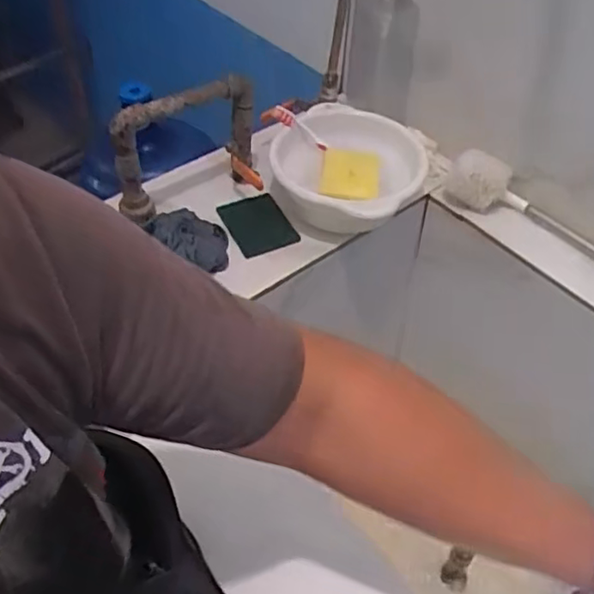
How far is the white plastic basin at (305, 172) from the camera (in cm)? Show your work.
Edge pixels: (270, 167), (428, 167)
Actual size ≈ 20.7 cm
Size in the image = 428 − 270 = 158 px
Focal length ≈ 620 px
Depth = focal length × actual size ÷ size in the image = 620 × 20.7 ÷ 158 = 81.2 cm
